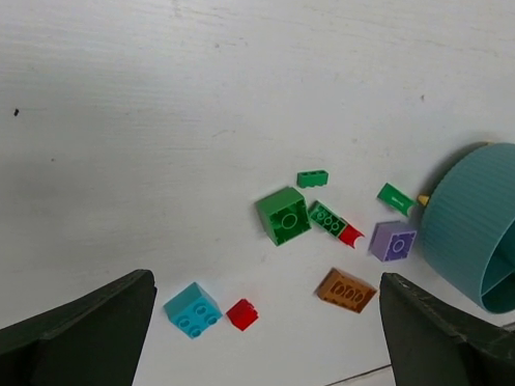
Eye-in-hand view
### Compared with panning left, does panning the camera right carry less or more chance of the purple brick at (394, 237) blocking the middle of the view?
more

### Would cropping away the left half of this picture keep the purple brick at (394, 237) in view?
yes

